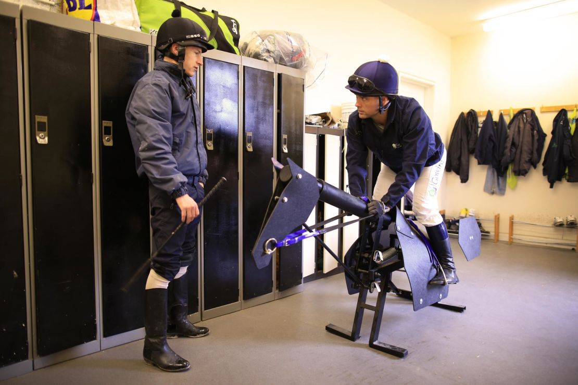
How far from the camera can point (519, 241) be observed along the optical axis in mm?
5469

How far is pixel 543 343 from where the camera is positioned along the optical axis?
87.4 inches

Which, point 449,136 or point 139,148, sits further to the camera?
point 449,136

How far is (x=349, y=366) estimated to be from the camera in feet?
6.35

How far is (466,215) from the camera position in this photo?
5855 millimetres

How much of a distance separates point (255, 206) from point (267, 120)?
2.08ft

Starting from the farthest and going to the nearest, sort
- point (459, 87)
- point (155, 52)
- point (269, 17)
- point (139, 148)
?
point (459, 87), point (269, 17), point (155, 52), point (139, 148)

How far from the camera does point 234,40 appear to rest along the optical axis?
2725mm

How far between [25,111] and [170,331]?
1382 mm

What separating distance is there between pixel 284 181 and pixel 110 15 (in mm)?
1355

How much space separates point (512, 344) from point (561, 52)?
15.2ft

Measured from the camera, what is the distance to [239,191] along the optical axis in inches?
104

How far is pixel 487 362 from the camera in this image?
6.51 feet

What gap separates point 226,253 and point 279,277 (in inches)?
22.0

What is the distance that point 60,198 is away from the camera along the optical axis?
73.8 inches

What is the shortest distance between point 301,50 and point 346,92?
4.47ft

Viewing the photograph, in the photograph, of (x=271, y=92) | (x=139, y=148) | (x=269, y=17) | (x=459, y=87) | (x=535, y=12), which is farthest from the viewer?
(x=459, y=87)

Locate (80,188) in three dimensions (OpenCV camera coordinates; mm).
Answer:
(-1053, -20, 1937)

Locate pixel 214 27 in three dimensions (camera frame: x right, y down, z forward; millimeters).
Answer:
(-474, -1044, 2424)

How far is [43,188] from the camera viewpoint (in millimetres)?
1817

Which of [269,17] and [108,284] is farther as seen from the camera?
[269,17]

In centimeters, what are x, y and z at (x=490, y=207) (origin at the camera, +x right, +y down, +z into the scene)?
(305, 23, 577)
